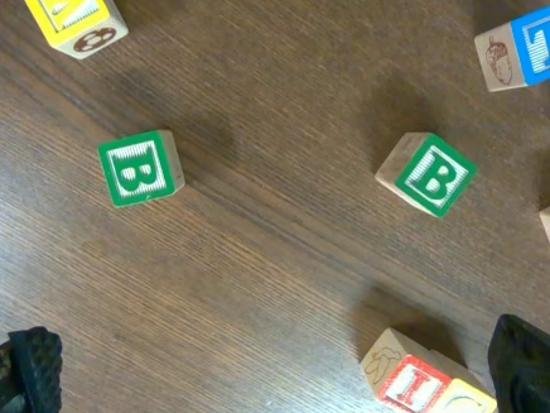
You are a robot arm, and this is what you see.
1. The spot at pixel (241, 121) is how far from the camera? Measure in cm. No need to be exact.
21 centimeters
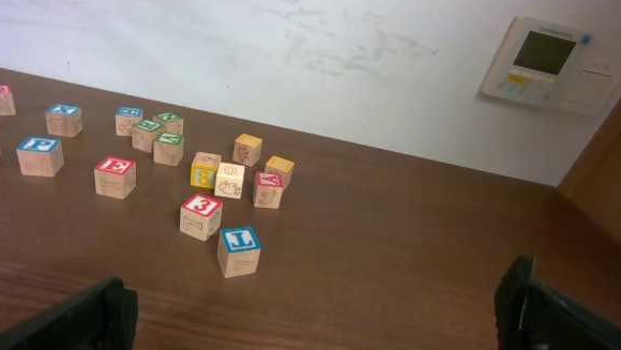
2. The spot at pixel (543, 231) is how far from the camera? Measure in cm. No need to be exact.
53 centimeters
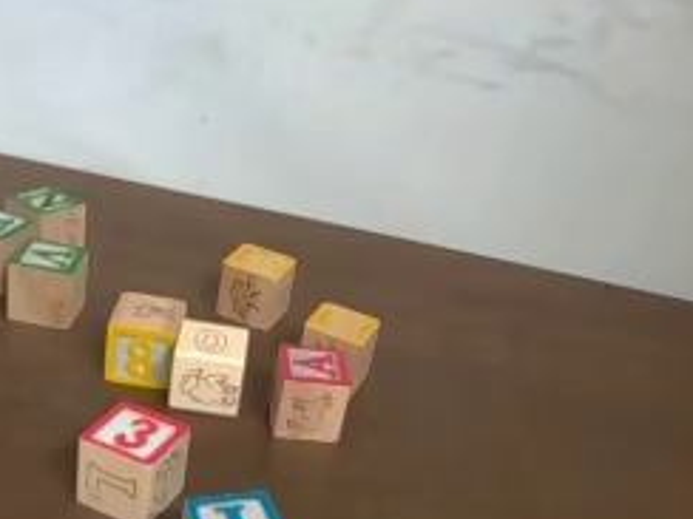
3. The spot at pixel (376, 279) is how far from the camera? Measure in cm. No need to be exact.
57 centimeters
